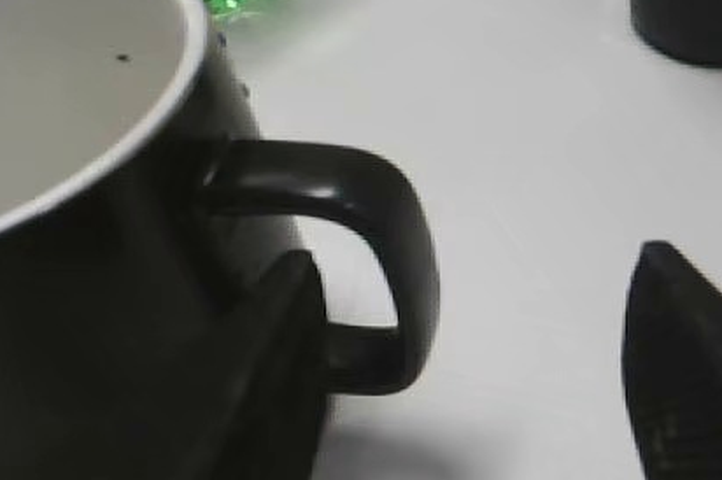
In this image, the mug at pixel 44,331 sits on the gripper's left.
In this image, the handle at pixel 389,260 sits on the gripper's left.
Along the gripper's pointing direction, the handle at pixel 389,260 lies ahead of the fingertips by 0.016 m.
